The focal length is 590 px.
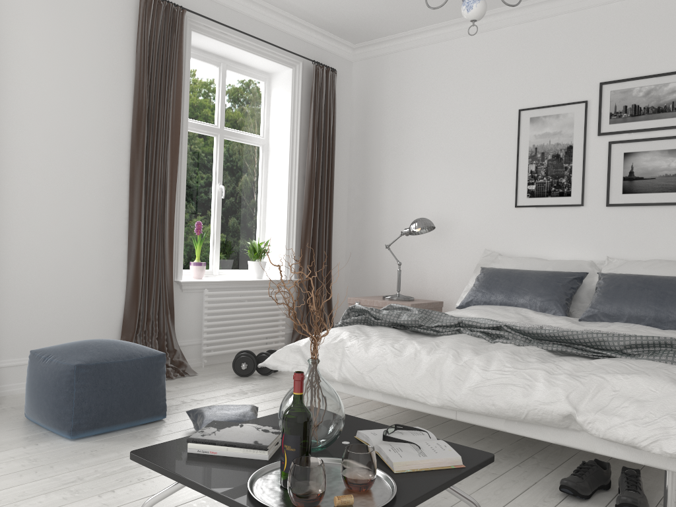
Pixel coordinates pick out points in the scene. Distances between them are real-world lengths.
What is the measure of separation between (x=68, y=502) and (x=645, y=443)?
205 cm

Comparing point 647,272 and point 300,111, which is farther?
point 300,111

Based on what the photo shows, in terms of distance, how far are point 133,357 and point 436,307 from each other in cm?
270

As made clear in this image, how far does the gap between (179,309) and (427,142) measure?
267 centimetres

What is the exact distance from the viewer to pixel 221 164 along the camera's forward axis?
5152 millimetres

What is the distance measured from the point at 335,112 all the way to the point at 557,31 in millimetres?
2074

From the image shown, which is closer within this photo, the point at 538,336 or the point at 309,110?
the point at 538,336

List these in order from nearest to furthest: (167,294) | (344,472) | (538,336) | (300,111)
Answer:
1. (344,472)
2. (538,336)
3. (167,294)
4. (300,111)

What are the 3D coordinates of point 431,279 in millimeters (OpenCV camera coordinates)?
(853, 238, 5345)

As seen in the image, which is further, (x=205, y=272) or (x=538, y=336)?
(x=205, y=272)

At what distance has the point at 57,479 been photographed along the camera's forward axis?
2318 millimetres

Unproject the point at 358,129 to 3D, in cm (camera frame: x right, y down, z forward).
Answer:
(20, -126, 593)

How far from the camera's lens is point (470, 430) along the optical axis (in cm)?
319

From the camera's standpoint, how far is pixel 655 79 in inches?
165

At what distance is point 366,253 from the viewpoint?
19.1 feet

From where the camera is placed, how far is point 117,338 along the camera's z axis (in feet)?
13.5

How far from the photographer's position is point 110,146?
13.2ft

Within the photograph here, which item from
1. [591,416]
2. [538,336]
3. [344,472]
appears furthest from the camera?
[538,336]

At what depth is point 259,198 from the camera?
5.54 meters

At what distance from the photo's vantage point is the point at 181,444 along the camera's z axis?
1.85 m

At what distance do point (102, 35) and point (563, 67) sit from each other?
3432 mm

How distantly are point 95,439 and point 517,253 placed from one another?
3.45m

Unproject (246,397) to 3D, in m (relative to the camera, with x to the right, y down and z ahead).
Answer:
(-0.58, 0.91, 3.70)
